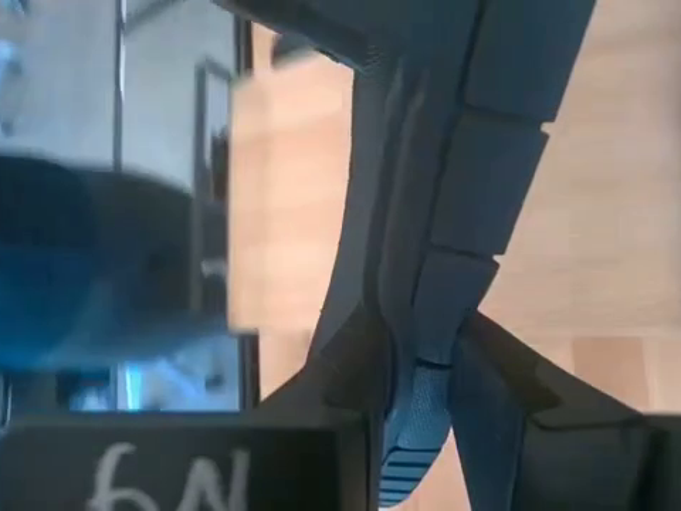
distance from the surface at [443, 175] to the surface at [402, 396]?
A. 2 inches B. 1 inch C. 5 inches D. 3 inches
A. 2 inches
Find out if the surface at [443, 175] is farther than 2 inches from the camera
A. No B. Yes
B. Yes
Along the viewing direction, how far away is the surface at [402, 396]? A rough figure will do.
4 inches.
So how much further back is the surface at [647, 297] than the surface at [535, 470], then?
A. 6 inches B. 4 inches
A. 6 inches
